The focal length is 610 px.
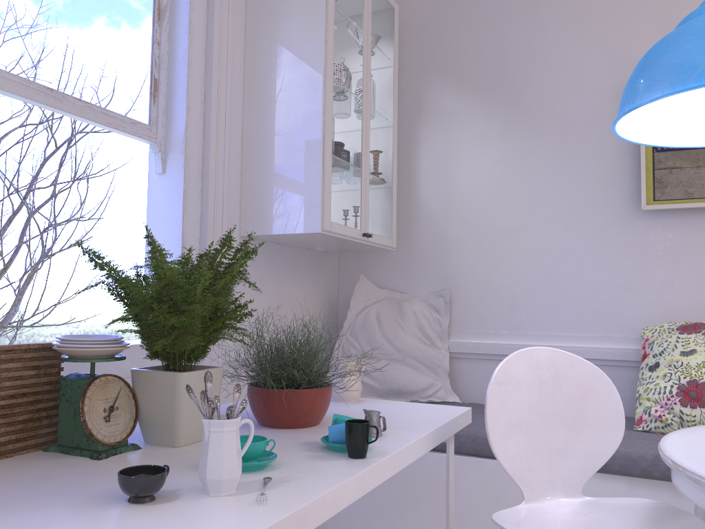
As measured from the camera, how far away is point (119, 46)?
218 cm

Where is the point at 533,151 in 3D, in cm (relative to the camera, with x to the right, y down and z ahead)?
(89, -56, 301)

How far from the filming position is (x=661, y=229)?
9.02 feet

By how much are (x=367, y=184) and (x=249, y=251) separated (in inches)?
55.0

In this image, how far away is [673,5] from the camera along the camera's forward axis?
279 cm

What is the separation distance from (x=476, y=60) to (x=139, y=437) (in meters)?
2.52

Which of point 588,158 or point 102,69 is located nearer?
point 102,69

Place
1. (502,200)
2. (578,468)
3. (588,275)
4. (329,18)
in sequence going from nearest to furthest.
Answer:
(578,468) < (329,18) < (588,275) < (502,200)

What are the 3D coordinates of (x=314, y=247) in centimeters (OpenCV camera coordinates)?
(-19, -8, 305)

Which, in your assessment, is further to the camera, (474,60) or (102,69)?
(474,60)

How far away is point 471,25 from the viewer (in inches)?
126

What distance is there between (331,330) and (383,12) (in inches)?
65.4

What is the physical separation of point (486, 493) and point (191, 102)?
1.85m

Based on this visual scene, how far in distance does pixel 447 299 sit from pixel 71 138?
7.12ft

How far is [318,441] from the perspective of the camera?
148cm

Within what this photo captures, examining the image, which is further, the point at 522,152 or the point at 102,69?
the point at 522,152

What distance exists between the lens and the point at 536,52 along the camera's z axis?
9.97ft

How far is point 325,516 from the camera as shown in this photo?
3.52ft

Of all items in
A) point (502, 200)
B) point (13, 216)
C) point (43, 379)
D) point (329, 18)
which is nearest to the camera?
point (43, 379)

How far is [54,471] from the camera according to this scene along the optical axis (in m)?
1.19

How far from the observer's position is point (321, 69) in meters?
2.46

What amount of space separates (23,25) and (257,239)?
1199mm

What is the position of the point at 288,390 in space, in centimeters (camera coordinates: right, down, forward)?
(-17, 33, 160)
